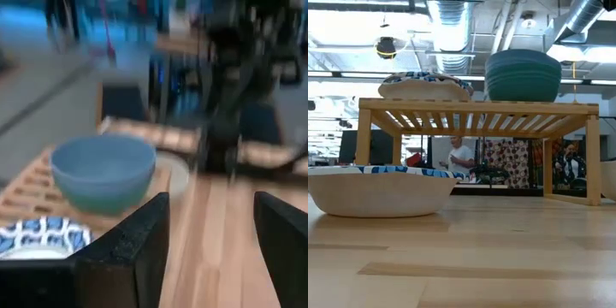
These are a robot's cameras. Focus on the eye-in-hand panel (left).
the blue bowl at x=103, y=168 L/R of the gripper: left
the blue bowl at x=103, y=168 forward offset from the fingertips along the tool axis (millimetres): 310
